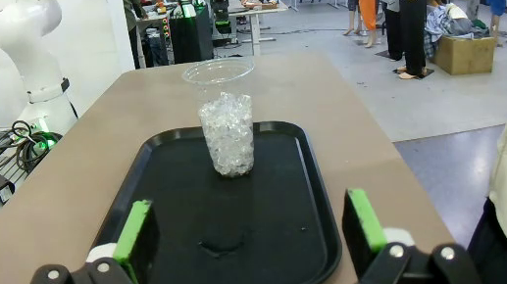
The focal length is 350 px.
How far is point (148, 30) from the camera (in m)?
3.44
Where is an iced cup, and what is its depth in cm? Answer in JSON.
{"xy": [225, 116], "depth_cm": 43.0}
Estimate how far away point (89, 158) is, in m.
0.57
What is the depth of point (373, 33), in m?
3.99
